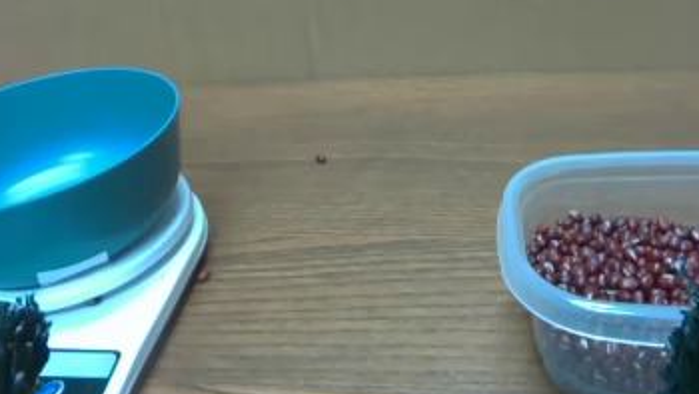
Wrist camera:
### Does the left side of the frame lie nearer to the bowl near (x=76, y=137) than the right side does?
yes

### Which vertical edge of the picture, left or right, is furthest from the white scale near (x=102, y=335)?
right

